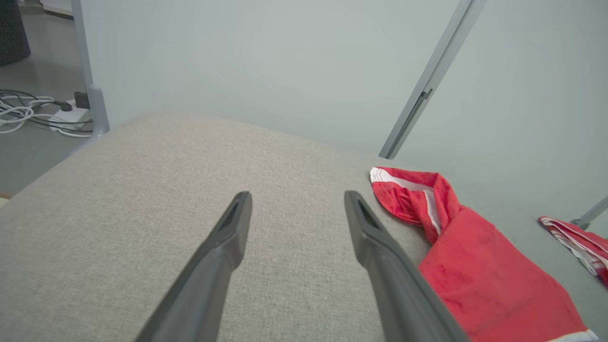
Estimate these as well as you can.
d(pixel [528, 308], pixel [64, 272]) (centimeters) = 46.6
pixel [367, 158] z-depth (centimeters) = 50.2
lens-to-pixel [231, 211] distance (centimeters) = 9.2
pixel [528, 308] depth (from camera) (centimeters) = 25.3
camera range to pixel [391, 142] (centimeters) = 84.6
